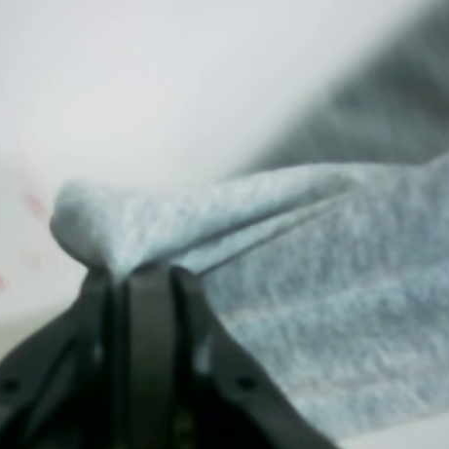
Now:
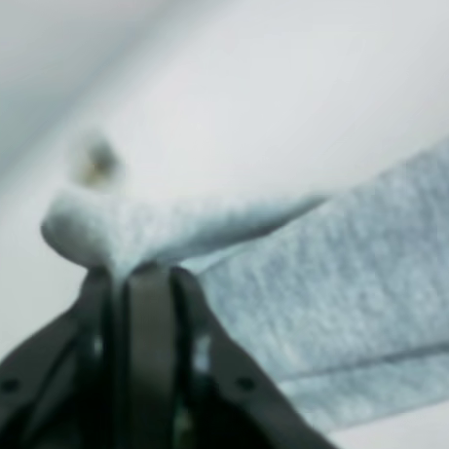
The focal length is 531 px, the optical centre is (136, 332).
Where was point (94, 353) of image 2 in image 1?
on the gripper
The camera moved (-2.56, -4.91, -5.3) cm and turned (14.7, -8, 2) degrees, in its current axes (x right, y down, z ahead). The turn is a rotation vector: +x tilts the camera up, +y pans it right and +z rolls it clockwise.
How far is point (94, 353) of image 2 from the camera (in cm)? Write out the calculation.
Same point in image 1: it moves with the camera, so can't triangulate
Depth by eye ≈ 9.4 cm
